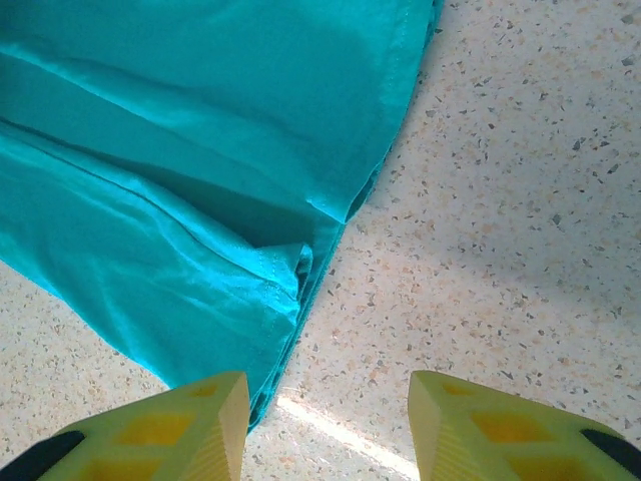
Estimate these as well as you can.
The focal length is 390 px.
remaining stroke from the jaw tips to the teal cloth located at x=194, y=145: 6.1 inches
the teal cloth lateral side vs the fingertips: left
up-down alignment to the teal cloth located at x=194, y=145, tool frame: 1.0 inches up
